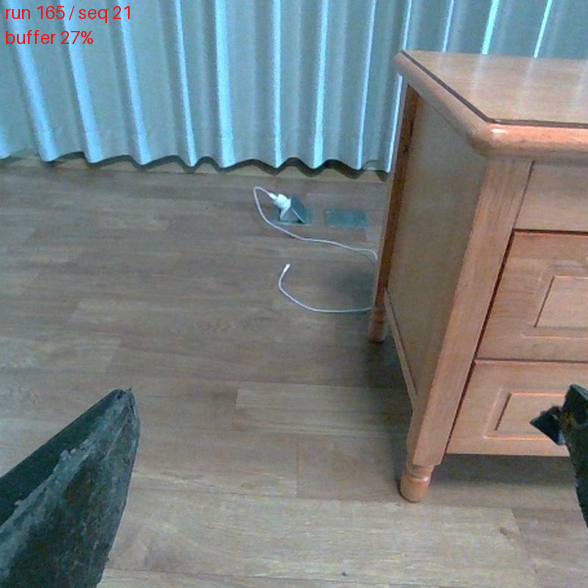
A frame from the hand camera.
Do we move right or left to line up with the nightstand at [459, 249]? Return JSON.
{"value": "right"}
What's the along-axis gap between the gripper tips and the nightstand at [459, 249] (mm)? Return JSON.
{"value_mm": 362}
